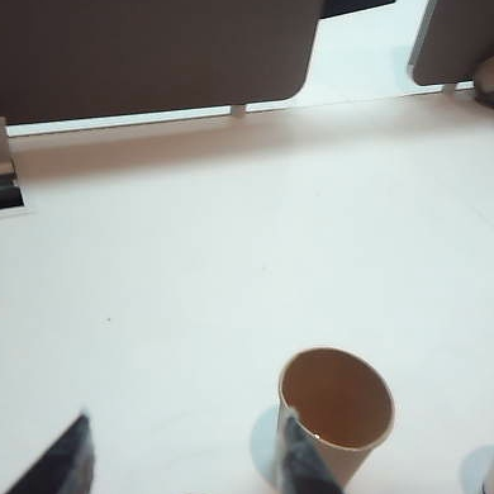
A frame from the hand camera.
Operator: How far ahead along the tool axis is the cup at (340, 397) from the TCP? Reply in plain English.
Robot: Measured along the approach axis, the fingertips are short of the cup at (340, 397) by 0.234 m.
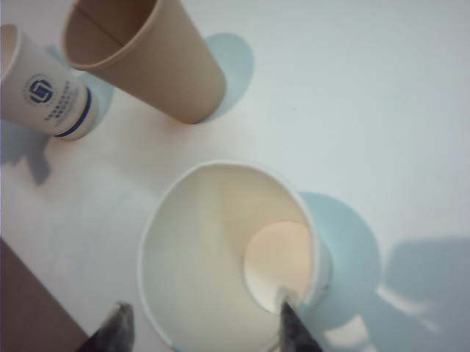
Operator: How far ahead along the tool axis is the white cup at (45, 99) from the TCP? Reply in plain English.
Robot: Measured along the approach axis, the fingertips are short of the white cup at (45, 99) by 0.187 m.
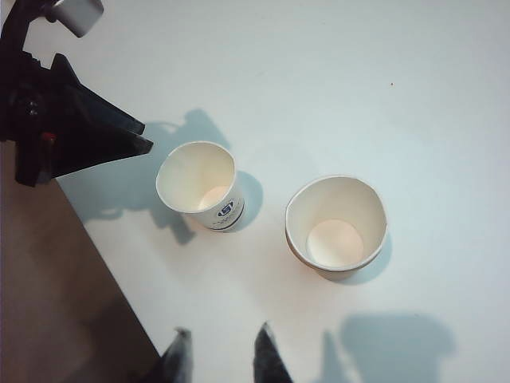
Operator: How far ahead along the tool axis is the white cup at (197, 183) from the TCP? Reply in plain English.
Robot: Measured along the approach axis, the fingertips are short of the white cup at (197, 183) by 0.265 m.
